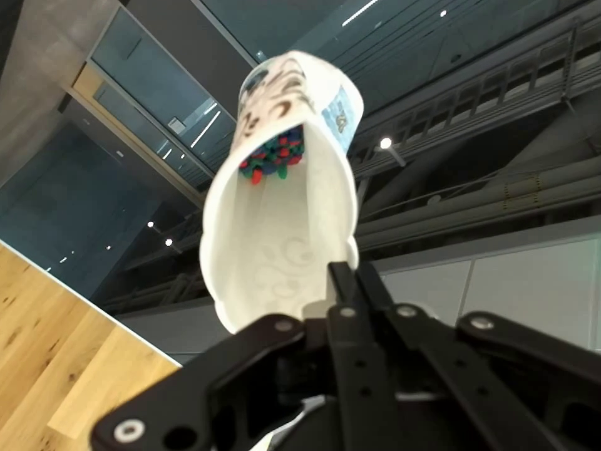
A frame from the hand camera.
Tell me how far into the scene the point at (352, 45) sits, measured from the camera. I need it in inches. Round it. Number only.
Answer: 140
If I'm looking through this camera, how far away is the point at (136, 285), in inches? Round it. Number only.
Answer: 207
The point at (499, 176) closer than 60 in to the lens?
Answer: nope
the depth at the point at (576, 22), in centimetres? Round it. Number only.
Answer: 275
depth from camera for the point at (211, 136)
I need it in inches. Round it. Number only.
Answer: 189
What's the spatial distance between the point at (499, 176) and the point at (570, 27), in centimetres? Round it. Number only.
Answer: 101
